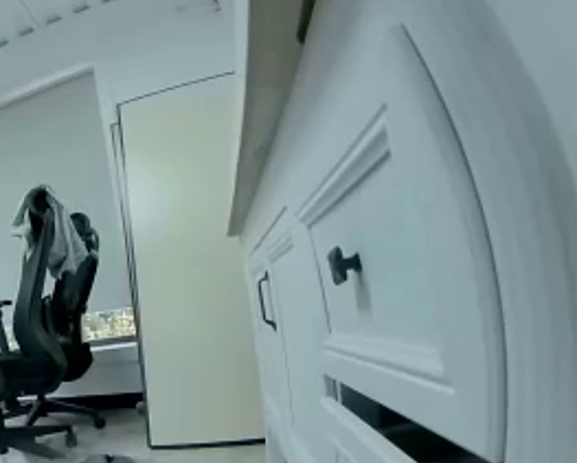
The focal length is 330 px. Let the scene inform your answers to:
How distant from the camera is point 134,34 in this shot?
2.304 meters

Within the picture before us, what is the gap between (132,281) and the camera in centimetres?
135.4

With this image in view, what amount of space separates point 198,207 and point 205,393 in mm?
844

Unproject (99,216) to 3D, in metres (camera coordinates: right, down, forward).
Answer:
(-1.285, -0.152, 2.099)

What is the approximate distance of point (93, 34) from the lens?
2.219 m

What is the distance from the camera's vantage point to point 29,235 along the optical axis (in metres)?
1.065

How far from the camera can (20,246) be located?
75.32 inches

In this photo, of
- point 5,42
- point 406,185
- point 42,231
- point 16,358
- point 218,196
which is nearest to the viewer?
point 406,185

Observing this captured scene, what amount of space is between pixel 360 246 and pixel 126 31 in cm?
281.4

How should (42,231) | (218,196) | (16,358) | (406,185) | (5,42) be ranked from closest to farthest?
(406,185) < (16,358) < (42,231) < (218,196) < (5,42)

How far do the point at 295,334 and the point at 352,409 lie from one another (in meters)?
0.208

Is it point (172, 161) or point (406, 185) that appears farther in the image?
point (172, 161)

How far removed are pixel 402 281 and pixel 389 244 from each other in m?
0.029

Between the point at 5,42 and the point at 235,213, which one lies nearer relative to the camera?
the point at 235,213

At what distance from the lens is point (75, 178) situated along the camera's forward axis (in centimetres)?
212.4

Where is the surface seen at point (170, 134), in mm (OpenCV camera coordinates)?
(-585, -531, 1707)

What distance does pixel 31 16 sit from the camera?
1.926 meters

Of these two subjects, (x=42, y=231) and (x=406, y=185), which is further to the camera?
(x=42, y=231)

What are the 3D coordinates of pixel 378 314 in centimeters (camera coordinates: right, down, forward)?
(7.5, 6.5, 28.6)

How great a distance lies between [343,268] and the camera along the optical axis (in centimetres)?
31.3

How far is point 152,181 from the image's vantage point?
1.580m

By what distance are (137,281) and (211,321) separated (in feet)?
1.254

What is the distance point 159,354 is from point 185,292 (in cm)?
29.1
